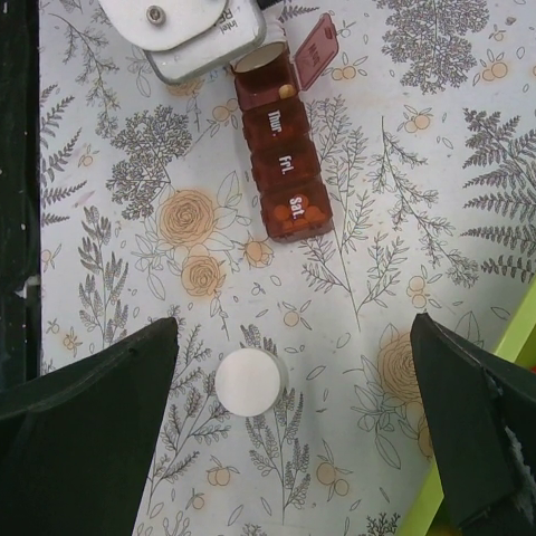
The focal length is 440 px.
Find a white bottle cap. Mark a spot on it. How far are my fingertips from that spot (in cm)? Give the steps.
Where the fingertips would meet: at (294, 329), depth ≈ 14.9 cm
White bottle cap: at (249, 374), depth ≈ 25.0 cm
Forward = object depth − fingertip depth = 25.0 − 14.9 = 10.1 cm
Right of the fingertips ≈ -2.6 cm
Down from the fingertips ≈ 3.9 cm
Total distance = √(forward² + right² + down²) = √(10.1² + (-2.6)² + 3.9²) = 11.1 cm
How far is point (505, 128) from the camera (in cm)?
26.9
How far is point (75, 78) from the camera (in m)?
0.328
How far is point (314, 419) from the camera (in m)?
0.250
